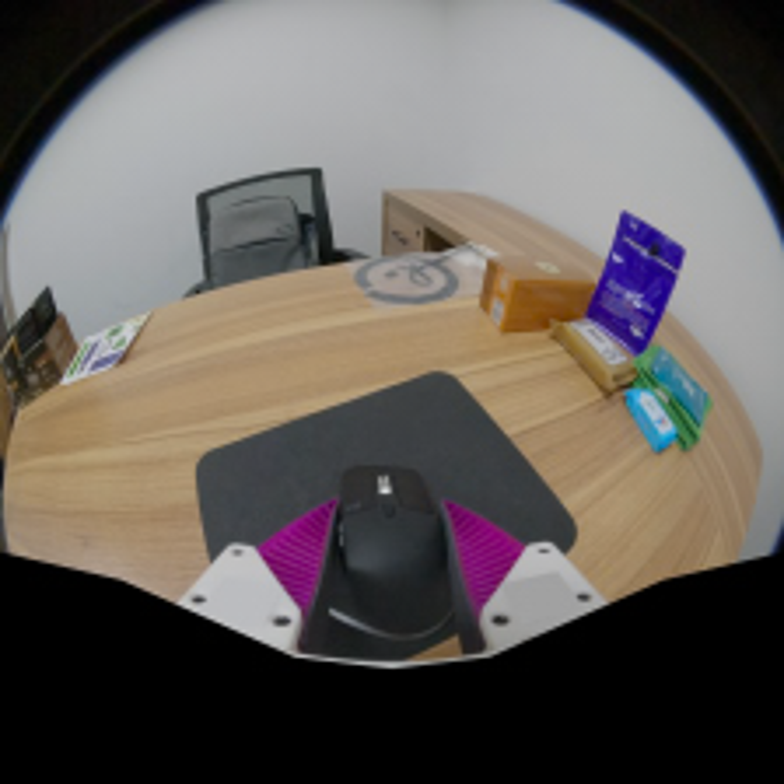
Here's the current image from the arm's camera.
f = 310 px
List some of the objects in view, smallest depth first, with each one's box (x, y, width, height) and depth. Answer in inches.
1. black mouse pad: [196, 371, 382, 189]; 8.1 in
2. brown snack package: [553, 318, 84, 74]; 11.4 in
3. brown cardboard box: [480, 256, 115, 76]; 12.6 in
4. clear plastic bag: [346, 245, 148, 63]; 17.8 in
5. black office chair: [186, 168, 178, 130]; 28.3 in
6. wooden cabinet: [382, 200, 42, 56]; 40.4 in

